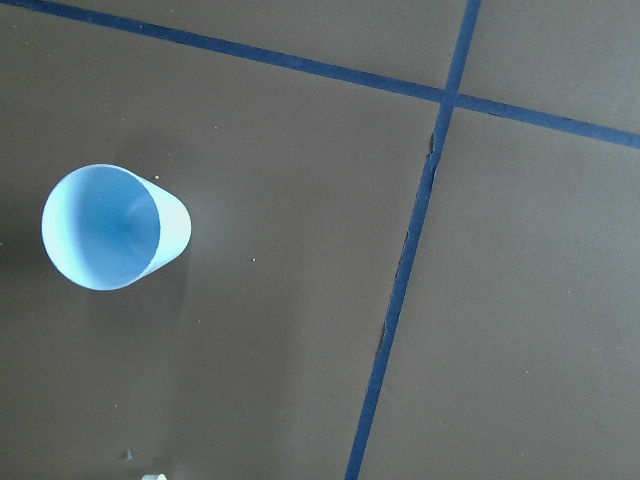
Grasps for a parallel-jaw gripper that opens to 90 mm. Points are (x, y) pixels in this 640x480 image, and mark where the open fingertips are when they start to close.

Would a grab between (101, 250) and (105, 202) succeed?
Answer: No

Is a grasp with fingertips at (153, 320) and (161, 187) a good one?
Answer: No

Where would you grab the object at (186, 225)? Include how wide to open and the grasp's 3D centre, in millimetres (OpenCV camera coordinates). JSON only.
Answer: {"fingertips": [[118, 158], [124, 294]], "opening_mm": 90, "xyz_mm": [-132, -8, 306]}

